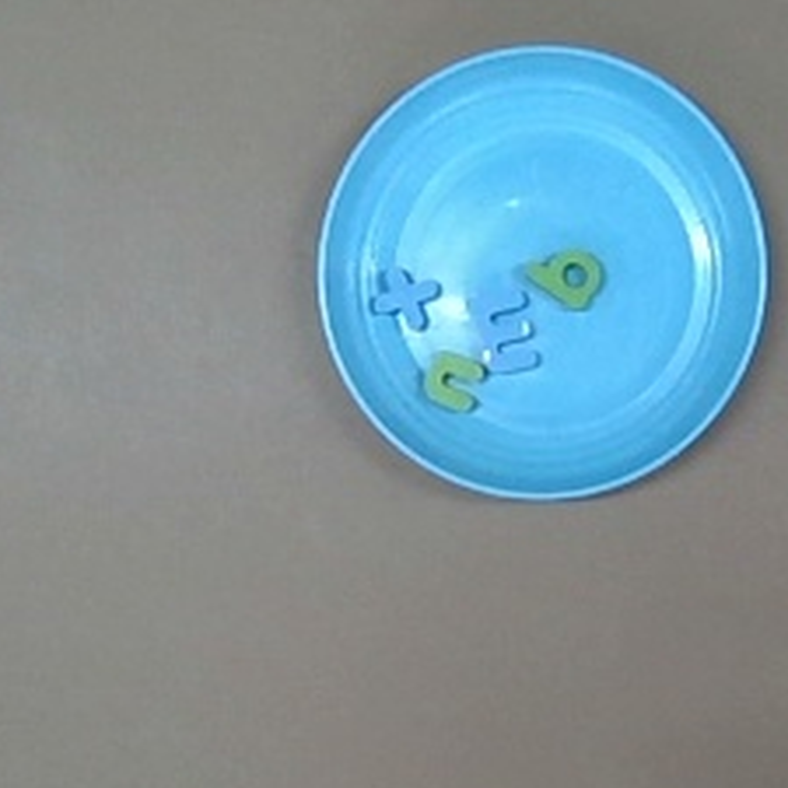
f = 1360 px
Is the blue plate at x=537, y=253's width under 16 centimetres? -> no
